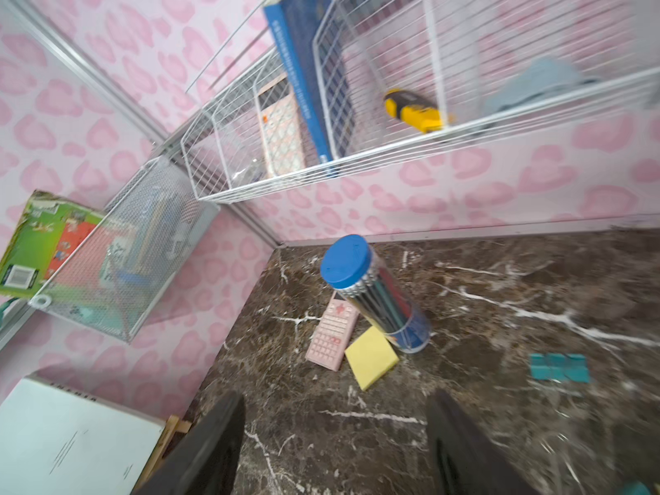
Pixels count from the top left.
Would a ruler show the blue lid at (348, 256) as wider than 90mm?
no
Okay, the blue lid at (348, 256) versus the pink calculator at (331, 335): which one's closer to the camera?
the blue lid
